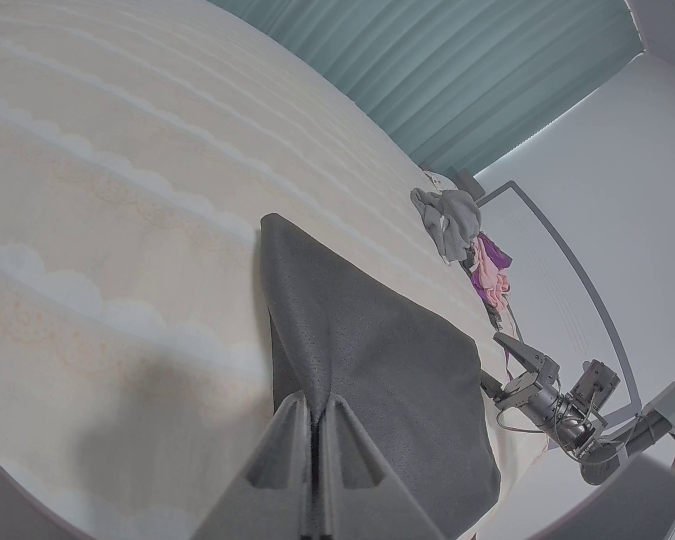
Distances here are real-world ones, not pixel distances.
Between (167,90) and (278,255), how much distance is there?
0.643ft

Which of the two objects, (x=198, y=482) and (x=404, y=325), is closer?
(x=198, y=482)

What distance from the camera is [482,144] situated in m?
1.487

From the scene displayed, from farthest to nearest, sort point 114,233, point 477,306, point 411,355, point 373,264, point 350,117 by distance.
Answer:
point 350,117
point 477,306
point 373,264
point 411,355
point 114,233

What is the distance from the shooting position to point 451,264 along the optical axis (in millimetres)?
535

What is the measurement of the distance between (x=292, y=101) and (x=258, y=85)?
72 mm

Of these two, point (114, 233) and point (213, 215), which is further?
point (213, 215)

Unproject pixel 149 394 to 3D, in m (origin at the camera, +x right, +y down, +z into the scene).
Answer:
(-0.070, 0.047, 0.065)

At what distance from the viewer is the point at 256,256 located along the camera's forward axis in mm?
137

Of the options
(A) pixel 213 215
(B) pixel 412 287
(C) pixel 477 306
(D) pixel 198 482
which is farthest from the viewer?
(C) pixel 477 306

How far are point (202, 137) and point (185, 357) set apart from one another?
0.540ft

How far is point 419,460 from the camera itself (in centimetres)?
13.9

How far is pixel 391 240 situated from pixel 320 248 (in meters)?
0.171

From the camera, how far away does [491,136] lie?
142.4cm

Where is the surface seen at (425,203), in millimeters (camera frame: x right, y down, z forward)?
(226, -170, 583)

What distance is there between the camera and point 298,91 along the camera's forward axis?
418 mm

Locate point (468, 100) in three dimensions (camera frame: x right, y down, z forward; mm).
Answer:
(874, -1101, 1237)

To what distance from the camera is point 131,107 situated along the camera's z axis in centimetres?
11.4

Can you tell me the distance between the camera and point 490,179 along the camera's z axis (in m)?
1.525

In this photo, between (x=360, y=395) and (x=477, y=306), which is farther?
(x=477, y=306)

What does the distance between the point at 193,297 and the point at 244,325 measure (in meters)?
0.029

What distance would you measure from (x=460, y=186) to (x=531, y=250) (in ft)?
2.463

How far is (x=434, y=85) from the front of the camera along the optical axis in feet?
3.902
